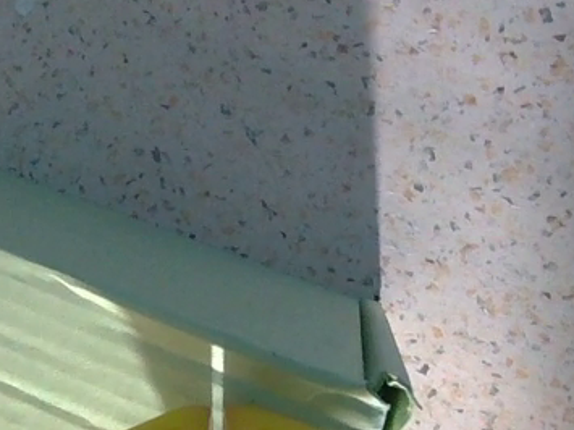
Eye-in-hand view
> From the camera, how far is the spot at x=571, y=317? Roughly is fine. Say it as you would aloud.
nineteen centimetres
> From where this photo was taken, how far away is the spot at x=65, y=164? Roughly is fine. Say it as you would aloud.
twenty centimetres
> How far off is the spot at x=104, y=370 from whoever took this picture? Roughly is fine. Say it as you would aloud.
ten centimetres
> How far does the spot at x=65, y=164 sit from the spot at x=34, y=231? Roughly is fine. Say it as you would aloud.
nine centimetres
